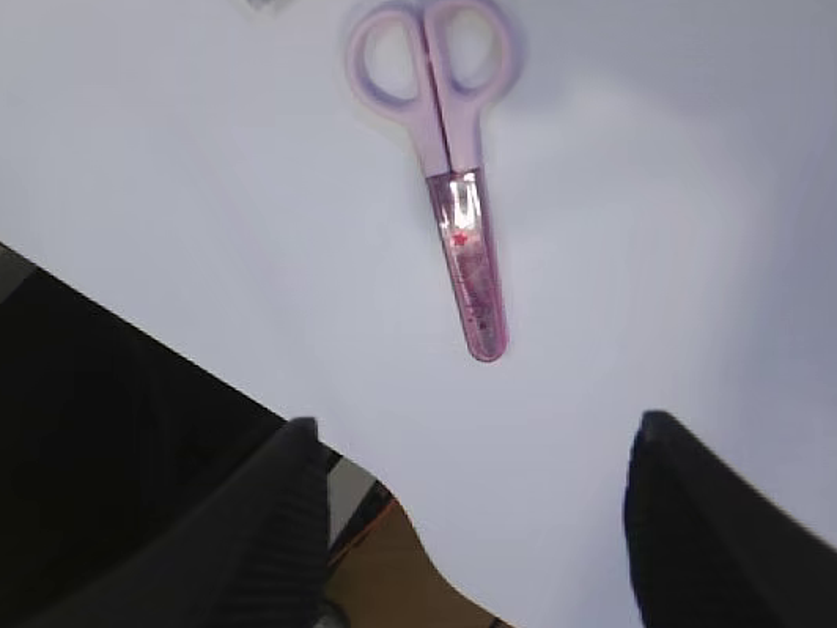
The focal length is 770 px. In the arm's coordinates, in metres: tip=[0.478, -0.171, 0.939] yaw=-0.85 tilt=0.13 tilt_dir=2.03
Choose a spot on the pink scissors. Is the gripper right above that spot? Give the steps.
Pink scissors: at (446, 162)
Spot straight below the gripper: (518, 182)
Error right in the image ~ -0.025 m
Error up in the image ~ 0.007 m
Image right, in the arm's axes = (cos(yaw), sin(yaw)) = (cos(-0.85), sin(-0.85)) = (0.660, -0.751)
Image up, in the arm's axes = (-sin(yaw), cos(yaw)) = (0.751, 0.660)
Move = error right * image right + error up * image up = -0.025 * (0.660, -0.751) + 0.007 * (0.751, 0.660) = (-0.011, 0.023) m
Goal = tip + move = (0.478, -0.171) + (-0.011, 0.023) = (0.467, -0.148) m
Length of the move = sqrt((-0.011)**2 + 0.023**2) = 0.025 m
Lined up (within 0.02 m)? 0.025 >= 0.02, so no
